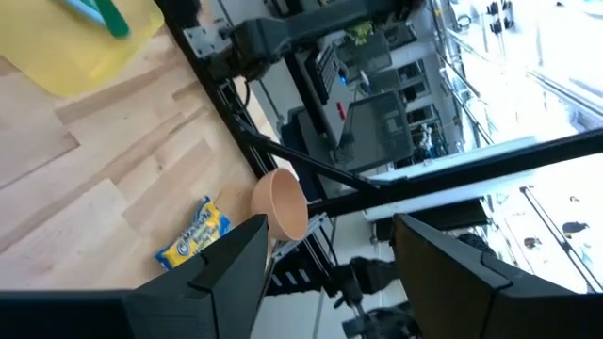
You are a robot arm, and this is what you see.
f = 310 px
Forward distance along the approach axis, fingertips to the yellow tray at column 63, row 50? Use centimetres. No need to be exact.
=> Still 28 cm.
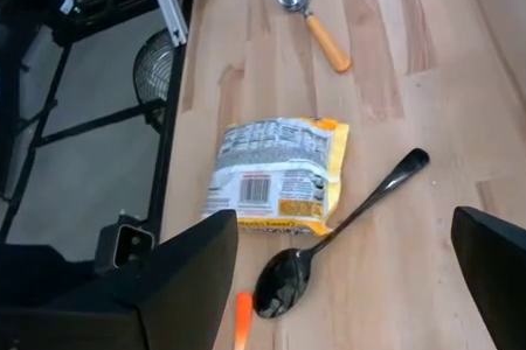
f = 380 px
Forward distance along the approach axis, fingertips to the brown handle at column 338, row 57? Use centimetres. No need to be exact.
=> Still 34 cm.
